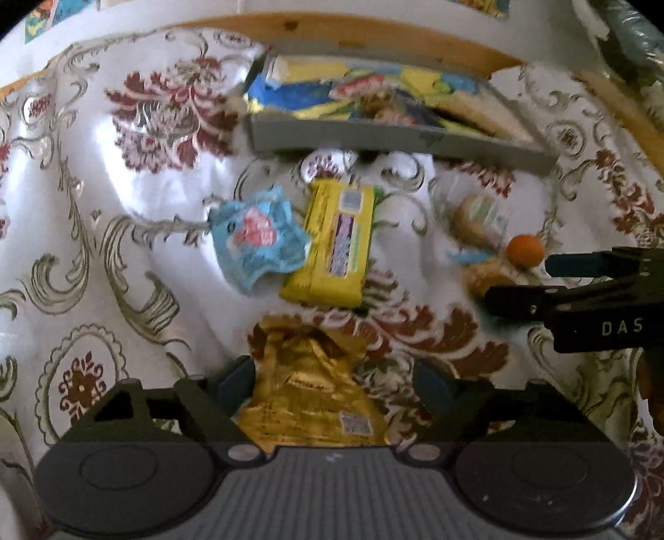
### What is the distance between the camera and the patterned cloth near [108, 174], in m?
Approximately 0.172 meters.

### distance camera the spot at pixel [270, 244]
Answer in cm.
Somewhere near 20.8 centimeters.

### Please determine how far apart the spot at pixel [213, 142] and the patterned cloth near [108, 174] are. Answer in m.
Looks like 0.118 meters.

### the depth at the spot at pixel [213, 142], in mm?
I'd say 262 millimeters.

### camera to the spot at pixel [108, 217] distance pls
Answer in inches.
It's roughly 6.0 inches from the lens.

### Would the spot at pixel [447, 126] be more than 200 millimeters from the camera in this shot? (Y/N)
Y

